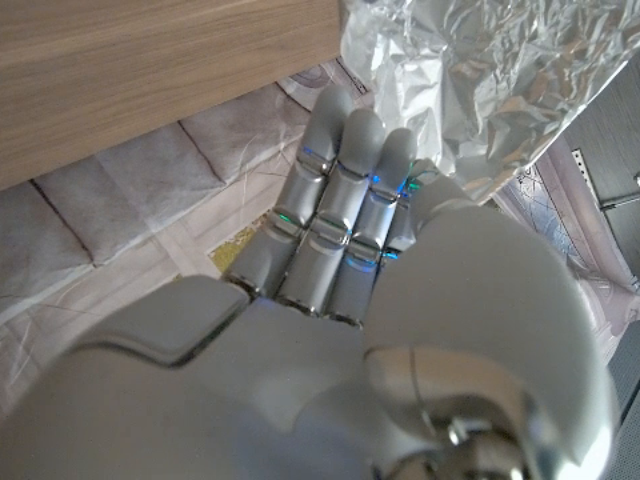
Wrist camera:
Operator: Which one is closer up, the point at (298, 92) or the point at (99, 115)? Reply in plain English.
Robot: The point at (99, 115) is the nearer one.
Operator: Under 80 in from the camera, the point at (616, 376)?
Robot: yes
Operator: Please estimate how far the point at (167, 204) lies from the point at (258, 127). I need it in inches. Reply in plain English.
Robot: Roughly 6.7 in in a straight line.
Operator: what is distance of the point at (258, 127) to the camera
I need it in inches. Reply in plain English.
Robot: It's about 19.4 in away.
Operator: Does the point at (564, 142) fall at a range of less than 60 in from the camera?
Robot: yes
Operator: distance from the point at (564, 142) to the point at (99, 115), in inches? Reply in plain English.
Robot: roughly 34.9 in
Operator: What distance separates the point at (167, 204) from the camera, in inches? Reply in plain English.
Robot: Its depth is about 17.6 in.
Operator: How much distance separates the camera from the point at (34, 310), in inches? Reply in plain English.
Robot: I'd estimate 15.9 in.
